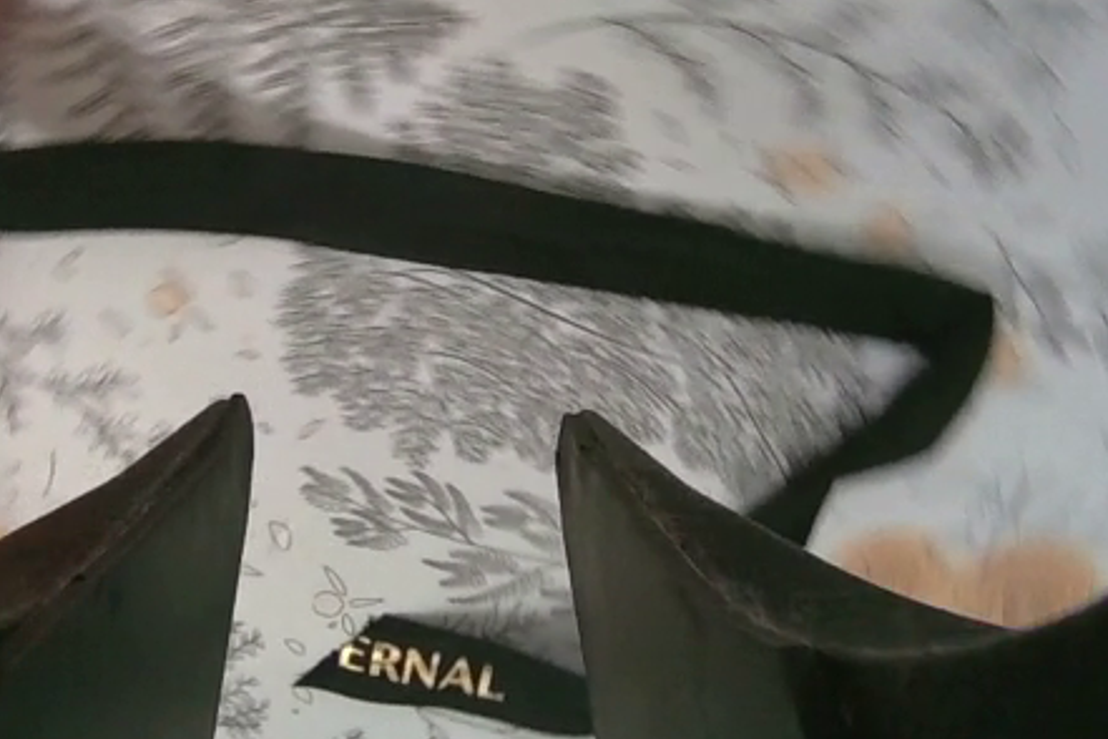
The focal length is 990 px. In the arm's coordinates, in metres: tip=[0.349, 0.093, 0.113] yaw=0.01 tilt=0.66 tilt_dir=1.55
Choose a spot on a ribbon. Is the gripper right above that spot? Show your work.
Ribbon: pixel (435, 204)
Going straight down, the gripper lands at: (399, 290)
Error right in the picture ≈ 0.009 m
Error up in the picture ≈ 0.022 m
Picture right, in the arm's axes = (cos(yaw), sin(yaw)) = (cos(0.01), sin(0.01)) = (1.000, 0.010)
Picture up, in the arm's axes = (-sin(yaw), cos(yaw)) = (-0.010, 1.000)
Move = error right × picture right + error up × picture up = 0.009 × (1.000, 0.010) + 0.022 × (-0.010, 1.000) = (0.009, 0.022) m
Goal = tip + move = (0.349, 0.093) + (0.009, 0.022) = (0.358, 0.115) m
Length of the move = √(0.009² + 0.022²) = 0.024 m
Lined up (within 0.02 m)? 0.024 ≥ 0.02, so no
